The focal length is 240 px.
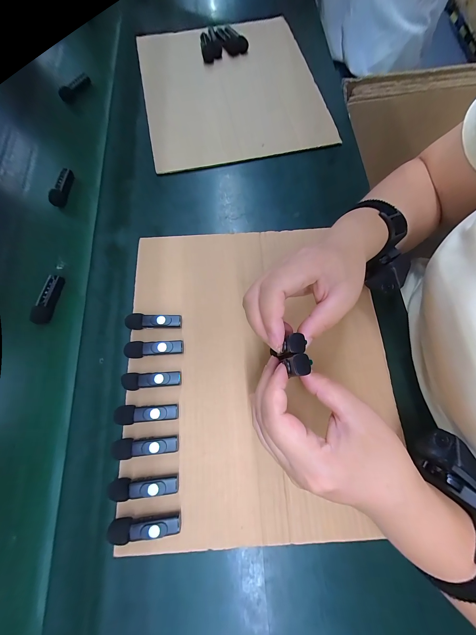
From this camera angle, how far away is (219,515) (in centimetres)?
23.2

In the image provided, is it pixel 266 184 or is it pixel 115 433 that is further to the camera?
pixel 266 184

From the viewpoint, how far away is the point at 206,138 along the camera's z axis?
0.676 metres

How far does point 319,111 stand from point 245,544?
110.8cm

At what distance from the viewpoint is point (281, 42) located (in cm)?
50.6

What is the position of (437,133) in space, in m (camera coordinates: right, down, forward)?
(0.505, -0.465, 0.598)

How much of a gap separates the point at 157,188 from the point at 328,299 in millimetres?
302

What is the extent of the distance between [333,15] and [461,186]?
24.58 inches

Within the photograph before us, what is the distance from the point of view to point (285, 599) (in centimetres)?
21.6

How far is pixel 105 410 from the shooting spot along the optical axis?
264mm

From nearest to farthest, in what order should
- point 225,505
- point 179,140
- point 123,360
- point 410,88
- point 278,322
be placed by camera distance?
point 278,322 → point 225,505 → point 123,360 → point 410,88 → point 179,140

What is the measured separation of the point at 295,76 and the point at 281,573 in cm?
97.6

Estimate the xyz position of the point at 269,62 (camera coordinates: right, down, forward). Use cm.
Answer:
(7.0, -56.2, 52.1)

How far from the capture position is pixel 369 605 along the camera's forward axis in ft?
0.698

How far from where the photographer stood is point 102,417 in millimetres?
263

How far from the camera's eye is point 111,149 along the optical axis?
37.4 cm

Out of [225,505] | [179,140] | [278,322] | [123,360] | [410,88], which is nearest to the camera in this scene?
[278,322]

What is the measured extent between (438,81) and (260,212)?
0.569 m

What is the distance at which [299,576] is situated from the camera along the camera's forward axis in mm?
221

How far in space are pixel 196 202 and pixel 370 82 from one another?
53.8 cm

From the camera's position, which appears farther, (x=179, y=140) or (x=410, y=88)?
(x=179, y=140)

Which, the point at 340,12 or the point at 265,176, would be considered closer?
the point at 265,176

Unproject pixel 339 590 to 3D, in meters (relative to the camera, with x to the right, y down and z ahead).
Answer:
(0.094, 0.252, 0.218)
